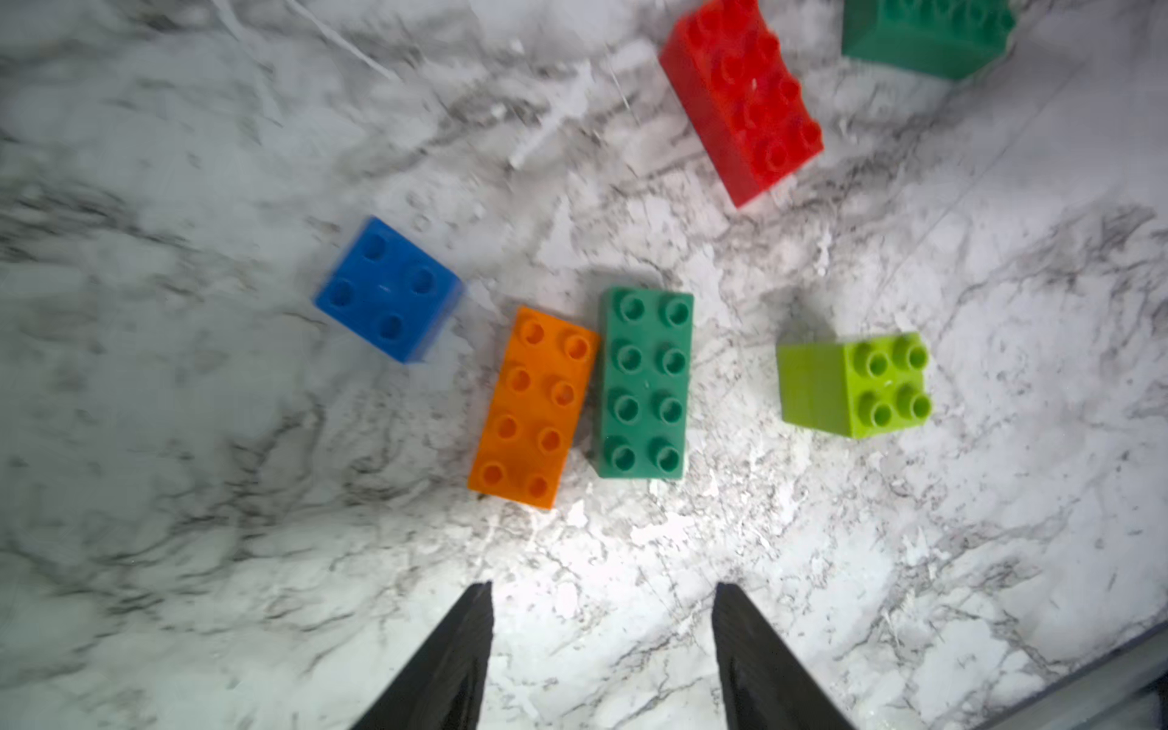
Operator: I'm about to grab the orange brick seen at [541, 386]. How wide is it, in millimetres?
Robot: 30
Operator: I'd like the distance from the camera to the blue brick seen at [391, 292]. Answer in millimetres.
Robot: 123
